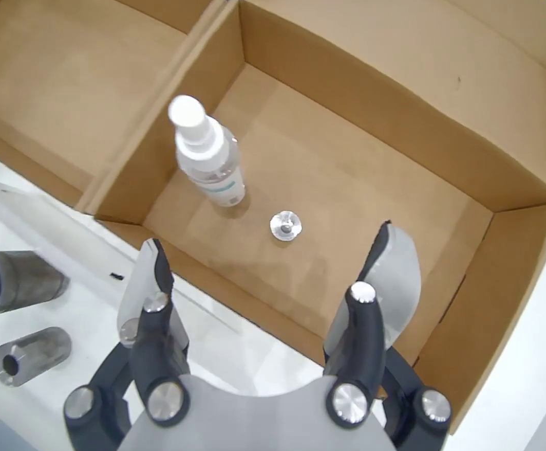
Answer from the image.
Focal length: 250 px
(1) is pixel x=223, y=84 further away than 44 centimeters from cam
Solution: no
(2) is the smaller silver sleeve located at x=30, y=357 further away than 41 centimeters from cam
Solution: no
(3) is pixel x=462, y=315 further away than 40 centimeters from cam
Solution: no
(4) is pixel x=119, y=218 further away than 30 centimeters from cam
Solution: no
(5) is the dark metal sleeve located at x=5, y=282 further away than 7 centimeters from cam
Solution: yes
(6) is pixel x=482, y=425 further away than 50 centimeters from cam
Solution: no
